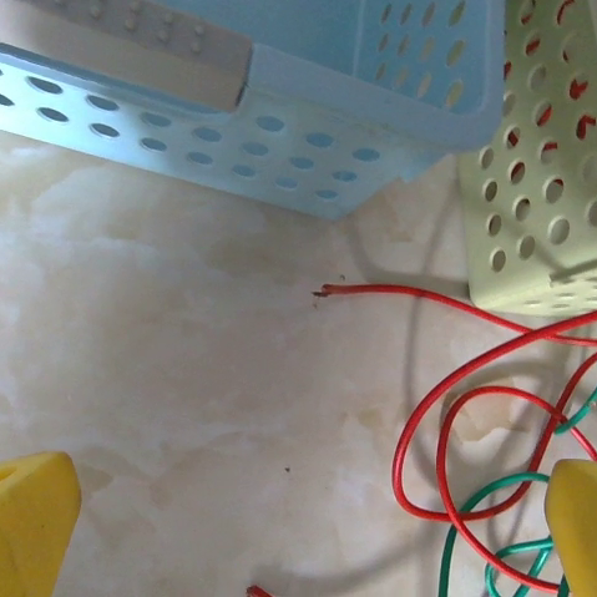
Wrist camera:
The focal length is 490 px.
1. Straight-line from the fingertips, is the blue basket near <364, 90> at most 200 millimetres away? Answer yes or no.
yes
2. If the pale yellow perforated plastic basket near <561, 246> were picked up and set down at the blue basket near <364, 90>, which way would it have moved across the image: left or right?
left
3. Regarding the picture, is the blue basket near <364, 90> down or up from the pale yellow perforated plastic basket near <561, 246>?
up
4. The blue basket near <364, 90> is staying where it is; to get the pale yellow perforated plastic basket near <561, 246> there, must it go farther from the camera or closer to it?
closer
